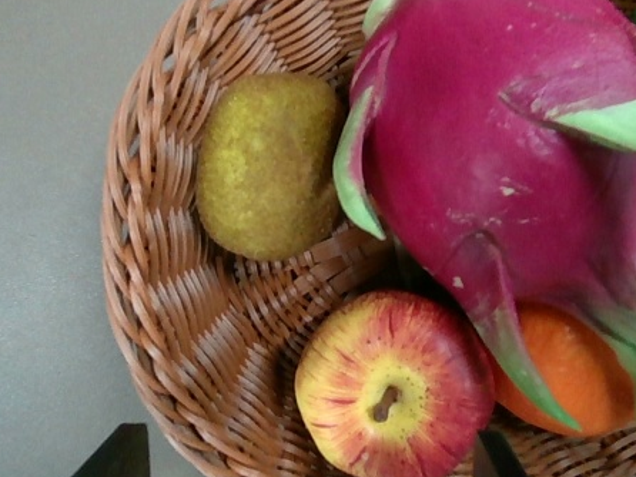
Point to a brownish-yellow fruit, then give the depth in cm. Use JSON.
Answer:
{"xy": [270, 163], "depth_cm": 18.1}

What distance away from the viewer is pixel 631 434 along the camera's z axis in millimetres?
221

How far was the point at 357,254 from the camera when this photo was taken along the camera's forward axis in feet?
0.785

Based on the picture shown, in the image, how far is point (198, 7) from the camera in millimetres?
183

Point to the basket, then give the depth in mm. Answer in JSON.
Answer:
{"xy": [201, 332], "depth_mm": 208}

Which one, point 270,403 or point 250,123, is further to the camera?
point 270,403

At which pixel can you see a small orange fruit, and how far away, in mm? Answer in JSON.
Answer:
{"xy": [572, 368], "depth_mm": 184}

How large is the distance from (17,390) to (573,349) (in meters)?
0.230

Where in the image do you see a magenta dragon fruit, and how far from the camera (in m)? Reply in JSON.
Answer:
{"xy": [501, 134], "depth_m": 0.147}

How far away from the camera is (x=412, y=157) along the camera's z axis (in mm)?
161

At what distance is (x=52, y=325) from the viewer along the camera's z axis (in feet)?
0.805

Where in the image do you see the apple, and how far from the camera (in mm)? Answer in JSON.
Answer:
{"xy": [394, 388], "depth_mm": 187}

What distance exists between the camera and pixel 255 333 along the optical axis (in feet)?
0.790

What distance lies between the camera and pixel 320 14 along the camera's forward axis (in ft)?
0.688

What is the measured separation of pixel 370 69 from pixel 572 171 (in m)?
0.070

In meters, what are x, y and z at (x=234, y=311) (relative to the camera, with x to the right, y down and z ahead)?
(-0.035, 0.031, 0.234)

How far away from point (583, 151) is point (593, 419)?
10.2cm

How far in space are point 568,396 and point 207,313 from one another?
135 millimetres

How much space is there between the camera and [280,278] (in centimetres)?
23.8

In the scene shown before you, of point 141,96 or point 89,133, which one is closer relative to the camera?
point 141,96

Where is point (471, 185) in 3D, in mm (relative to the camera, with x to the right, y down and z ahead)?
(43, -15, 152)

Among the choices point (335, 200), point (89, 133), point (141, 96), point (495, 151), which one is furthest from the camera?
point (89, 133)
